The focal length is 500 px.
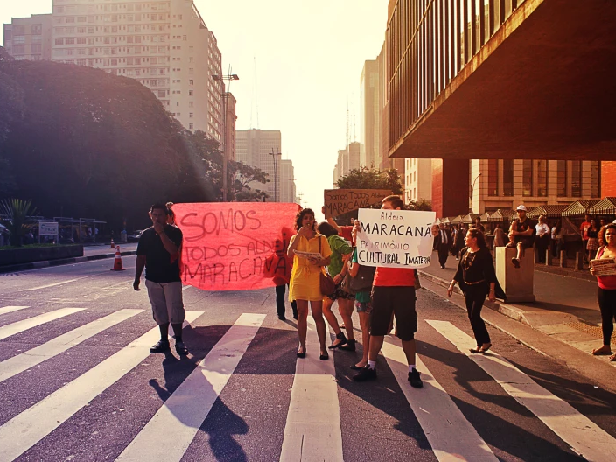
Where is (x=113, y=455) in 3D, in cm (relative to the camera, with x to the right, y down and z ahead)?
(-138, 159, 356)

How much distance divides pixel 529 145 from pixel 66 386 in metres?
24.9

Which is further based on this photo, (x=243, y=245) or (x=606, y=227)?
(x=243, y=245)

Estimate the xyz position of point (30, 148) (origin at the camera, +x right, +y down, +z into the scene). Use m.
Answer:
(-27.24, -8.11, 49.35)

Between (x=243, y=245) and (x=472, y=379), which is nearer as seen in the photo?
(x=472, y=379)

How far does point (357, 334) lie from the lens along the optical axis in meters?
7.79

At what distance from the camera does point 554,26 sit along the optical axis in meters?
10.7

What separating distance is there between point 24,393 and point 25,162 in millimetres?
51797

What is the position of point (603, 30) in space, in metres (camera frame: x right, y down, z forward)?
(6.47, -4.40, 10.76)

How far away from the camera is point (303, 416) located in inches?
169

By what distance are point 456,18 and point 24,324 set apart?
17159mm

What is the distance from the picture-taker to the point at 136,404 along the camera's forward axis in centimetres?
458

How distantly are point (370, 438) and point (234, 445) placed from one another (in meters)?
1.05

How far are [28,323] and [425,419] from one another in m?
6.78

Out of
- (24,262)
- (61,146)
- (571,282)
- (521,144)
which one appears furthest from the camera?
(61,146)

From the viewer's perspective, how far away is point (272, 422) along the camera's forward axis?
13.7 ft

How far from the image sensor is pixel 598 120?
1933 centimetres

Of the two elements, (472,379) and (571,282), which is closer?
(472,379)

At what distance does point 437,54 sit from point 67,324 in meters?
18.6

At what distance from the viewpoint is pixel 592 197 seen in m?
56.5

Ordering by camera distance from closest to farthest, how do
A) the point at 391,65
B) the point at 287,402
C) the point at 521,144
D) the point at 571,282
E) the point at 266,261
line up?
1. the point at 287,402
2. the point at 266,261
3. the point at 571,282
4. the point at 521,144
5. the point at 391,65

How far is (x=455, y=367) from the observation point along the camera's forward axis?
19.6 ft

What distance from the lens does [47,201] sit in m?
51.2
